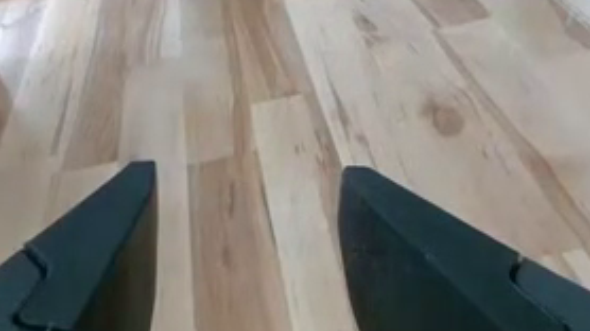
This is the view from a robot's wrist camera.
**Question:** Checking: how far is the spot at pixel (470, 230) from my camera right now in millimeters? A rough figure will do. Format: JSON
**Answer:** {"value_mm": 86}

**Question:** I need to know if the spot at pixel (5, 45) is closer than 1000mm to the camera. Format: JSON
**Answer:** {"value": true}

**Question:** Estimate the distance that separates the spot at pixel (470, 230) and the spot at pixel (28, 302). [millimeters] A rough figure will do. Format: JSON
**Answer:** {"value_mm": 51}

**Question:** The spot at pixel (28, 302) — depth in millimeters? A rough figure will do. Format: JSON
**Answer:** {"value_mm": 62}

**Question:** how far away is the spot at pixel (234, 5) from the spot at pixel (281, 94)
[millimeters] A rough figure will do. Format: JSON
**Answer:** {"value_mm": 154}

